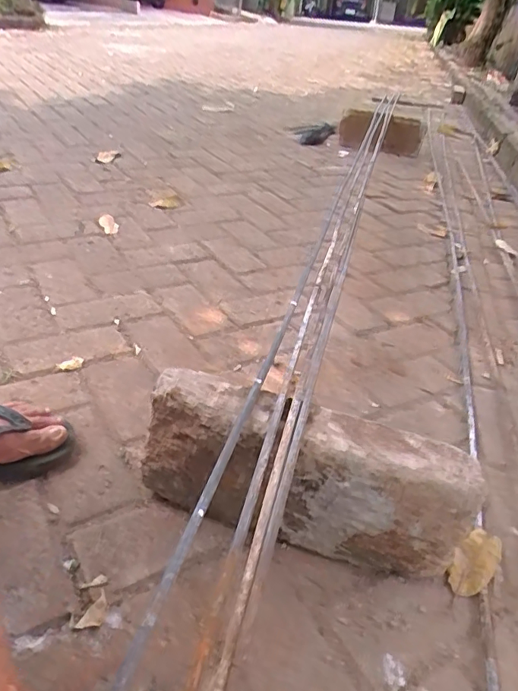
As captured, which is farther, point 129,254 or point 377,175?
point 377,175

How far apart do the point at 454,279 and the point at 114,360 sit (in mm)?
922

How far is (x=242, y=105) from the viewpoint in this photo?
247.1 cm

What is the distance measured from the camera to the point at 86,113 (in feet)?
6.826

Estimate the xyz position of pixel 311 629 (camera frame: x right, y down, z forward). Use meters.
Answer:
(0.056, 0.305, 0.544)

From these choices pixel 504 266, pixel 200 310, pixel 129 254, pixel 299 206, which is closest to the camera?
pixel 200 310

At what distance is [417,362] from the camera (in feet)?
3.236

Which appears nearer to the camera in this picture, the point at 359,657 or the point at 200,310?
the point at 359,657

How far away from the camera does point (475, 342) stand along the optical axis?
1.060m

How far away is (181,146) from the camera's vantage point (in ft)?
6.227

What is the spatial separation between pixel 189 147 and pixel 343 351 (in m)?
1.264

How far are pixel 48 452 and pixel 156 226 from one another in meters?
0.836

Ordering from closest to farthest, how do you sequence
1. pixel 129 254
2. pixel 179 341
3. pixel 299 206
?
pixel 179 341, pixel 129 254, pixel 299 206

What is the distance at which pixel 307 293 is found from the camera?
1188 millimetres

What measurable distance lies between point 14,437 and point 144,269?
0.588 m

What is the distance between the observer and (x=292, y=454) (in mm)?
522

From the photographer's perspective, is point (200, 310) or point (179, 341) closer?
point (179, 341)

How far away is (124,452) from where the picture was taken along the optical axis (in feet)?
2.362

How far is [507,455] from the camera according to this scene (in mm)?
789

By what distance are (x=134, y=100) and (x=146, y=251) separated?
1.449m

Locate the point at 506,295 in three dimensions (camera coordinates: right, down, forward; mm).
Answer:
(602, -123, 1231)

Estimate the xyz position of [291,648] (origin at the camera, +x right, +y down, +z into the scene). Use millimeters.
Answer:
(33, 314, 525)

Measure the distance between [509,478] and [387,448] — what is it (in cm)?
30.3
